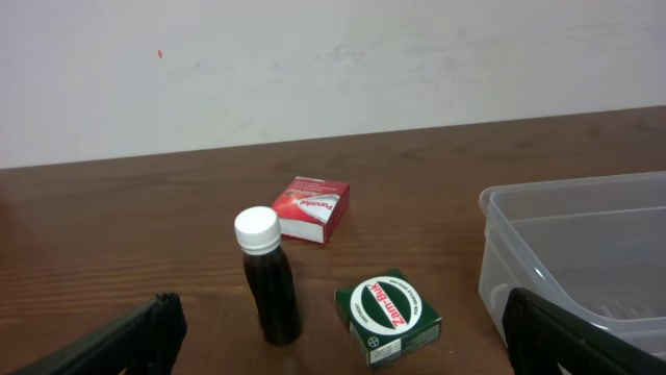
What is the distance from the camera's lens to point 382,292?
0.273m

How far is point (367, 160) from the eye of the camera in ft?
1.744

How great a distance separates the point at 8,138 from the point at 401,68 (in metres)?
0.678

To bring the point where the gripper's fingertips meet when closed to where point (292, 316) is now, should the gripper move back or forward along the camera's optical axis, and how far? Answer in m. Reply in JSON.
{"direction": "forward", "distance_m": 0.165}

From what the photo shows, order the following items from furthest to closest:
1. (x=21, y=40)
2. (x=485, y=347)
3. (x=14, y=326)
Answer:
(x=21, y=40), (x=14, y=326), (x=485, y=347)

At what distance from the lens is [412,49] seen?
0.543 metres

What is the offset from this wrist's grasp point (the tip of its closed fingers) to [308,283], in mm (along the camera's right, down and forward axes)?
(-26, 57, 227)

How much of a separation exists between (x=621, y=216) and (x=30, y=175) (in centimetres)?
81.2

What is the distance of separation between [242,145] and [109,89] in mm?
226

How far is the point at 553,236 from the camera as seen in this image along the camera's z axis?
27.7 cm

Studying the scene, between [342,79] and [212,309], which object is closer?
[212,309]

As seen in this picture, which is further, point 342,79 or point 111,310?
point 342,79

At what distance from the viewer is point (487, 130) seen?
59.9 cm

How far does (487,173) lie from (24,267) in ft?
1.896

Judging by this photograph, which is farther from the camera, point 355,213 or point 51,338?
point 355,213

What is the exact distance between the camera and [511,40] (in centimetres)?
54.6

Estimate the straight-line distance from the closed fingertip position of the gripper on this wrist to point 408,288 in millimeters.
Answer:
195

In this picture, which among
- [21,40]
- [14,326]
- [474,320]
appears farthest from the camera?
[21,40]

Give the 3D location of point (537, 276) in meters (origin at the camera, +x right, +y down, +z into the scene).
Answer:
(0.116, 0.051, 0.193)

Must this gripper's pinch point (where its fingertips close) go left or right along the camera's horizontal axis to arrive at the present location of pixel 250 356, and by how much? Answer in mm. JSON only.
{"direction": "left", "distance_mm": 66}

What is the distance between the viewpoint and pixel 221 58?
53.2cm

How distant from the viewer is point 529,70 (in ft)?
1.883

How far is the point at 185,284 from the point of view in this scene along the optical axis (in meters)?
0.331

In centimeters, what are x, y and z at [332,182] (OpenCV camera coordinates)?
(-0.5, -0.6, 41.5)

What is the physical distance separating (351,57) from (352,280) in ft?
1.217

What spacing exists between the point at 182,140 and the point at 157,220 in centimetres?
21.4

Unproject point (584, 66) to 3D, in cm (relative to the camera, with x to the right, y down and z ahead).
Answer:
(42.7, -21.0, 57.6)
